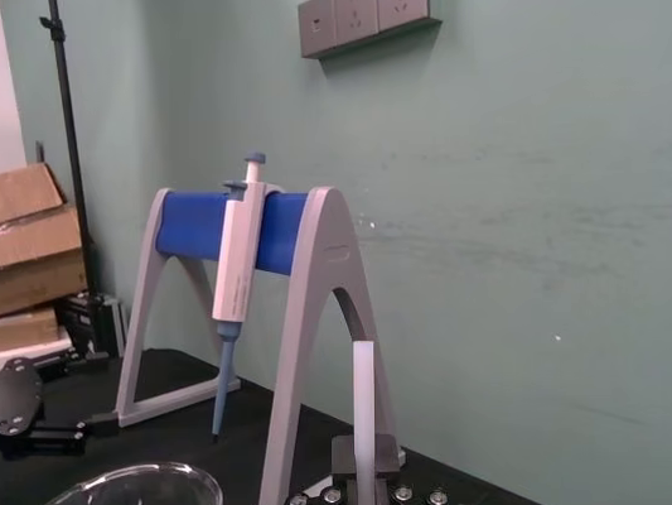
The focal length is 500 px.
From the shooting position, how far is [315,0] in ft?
2.68

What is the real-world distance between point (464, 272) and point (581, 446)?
27.9cm

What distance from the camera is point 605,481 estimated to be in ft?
2.06

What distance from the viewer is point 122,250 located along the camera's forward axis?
1.61 metres

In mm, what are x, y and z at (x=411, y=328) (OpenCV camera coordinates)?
(125, 126, 817)

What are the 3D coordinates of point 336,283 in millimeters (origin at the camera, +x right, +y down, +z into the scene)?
(0, 25, 398)

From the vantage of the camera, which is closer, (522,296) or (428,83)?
(522,296)

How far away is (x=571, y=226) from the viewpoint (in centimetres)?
61.7

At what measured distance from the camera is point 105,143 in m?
1.58

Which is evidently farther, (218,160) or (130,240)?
(130,240)

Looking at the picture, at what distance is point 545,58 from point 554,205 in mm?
179

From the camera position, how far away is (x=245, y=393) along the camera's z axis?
0.65 m

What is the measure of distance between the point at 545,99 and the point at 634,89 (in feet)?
0.32

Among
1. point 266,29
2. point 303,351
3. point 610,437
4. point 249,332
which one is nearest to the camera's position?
point 303,351

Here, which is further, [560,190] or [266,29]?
[266,29]

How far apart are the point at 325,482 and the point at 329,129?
616 mm

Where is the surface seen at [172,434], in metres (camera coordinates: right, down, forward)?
(-0.184, 0.205, 0.549)

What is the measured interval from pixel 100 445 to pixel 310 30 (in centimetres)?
68.6

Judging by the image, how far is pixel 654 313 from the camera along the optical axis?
0.56 m

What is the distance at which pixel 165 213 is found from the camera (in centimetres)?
56.7

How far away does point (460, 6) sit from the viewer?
0.68 meters

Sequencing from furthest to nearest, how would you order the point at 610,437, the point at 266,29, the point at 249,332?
the point at 249,332
the point at 266,29
the point at 610,437

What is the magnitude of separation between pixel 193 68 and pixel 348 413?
0.85 m
